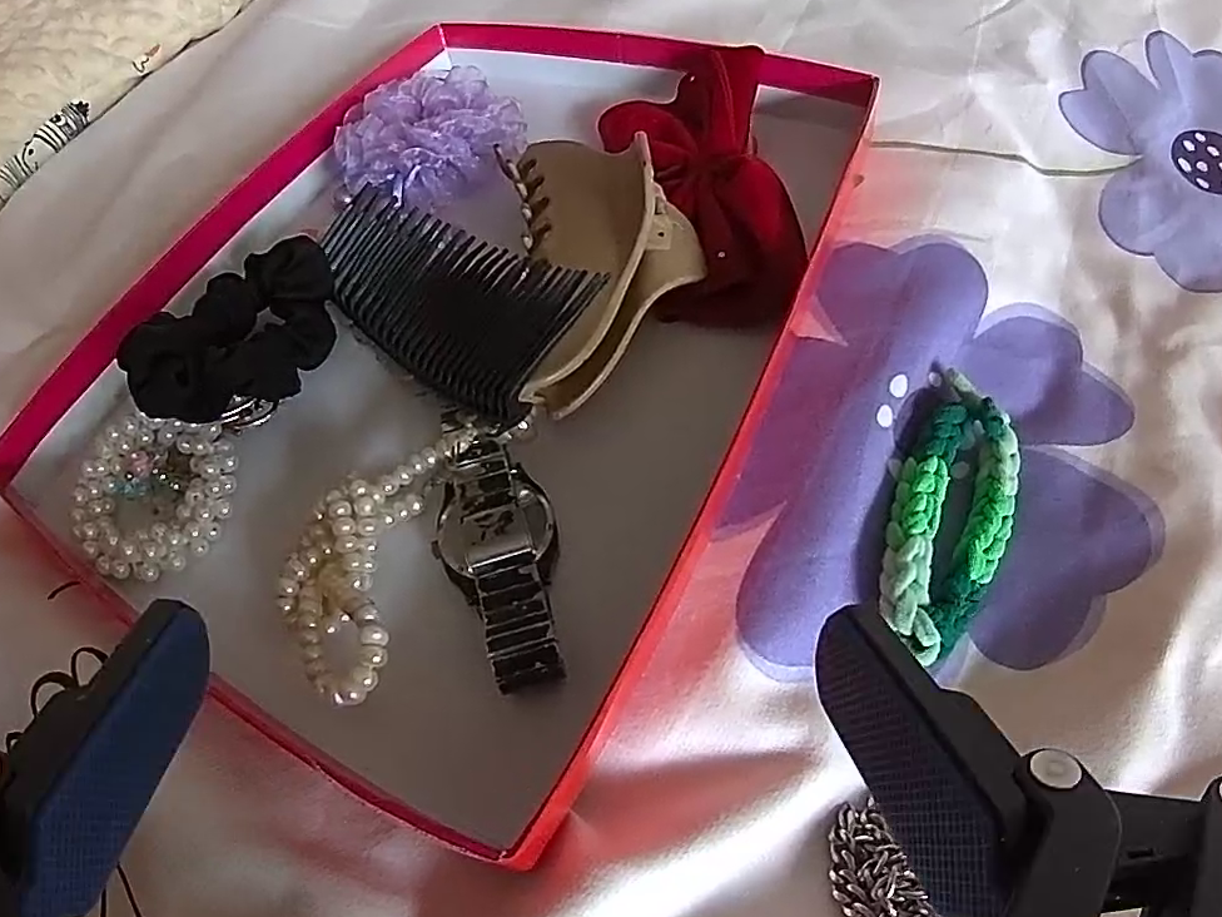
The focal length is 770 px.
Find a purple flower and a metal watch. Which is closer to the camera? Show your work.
Purple flower: at (428, 133), depth ~ 27.6 cm
Metal watch: at (510, 546), depth ~ 17.8 cm
Depths: 17.8 < 27.6
Answer: metal watch
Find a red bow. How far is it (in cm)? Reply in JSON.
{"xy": [716, 208], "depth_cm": 23.5}
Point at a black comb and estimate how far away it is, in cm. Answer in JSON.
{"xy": [466, 315], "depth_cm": 22.0}
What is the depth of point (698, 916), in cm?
12.8
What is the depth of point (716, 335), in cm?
22.3
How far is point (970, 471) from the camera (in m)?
0.182
